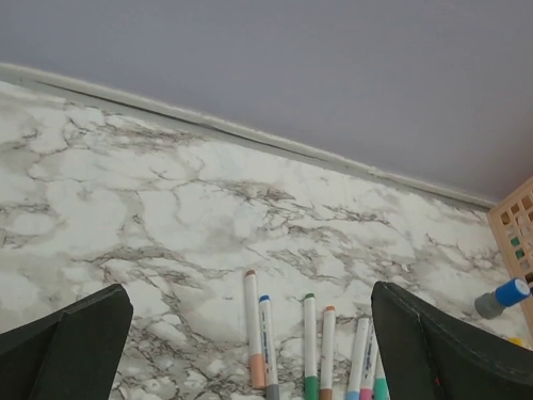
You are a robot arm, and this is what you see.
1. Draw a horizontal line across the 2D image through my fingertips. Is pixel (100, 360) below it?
yes
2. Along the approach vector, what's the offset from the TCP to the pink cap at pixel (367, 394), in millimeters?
67mm
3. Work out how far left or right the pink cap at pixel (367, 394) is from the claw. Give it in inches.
right by 4.1in
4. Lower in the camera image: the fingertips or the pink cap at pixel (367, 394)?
the pink cap at pixel (367, 394)
